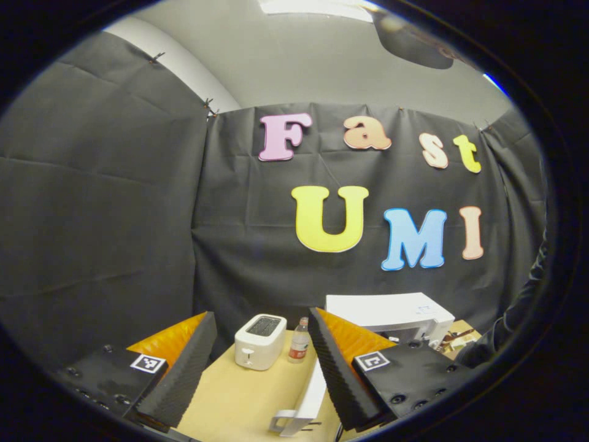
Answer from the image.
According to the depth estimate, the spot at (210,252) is 90 cm from the camera.
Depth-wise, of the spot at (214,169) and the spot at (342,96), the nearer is the spot at (214,169).
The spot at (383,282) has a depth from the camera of 84 cm.
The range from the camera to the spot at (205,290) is 88 cm.
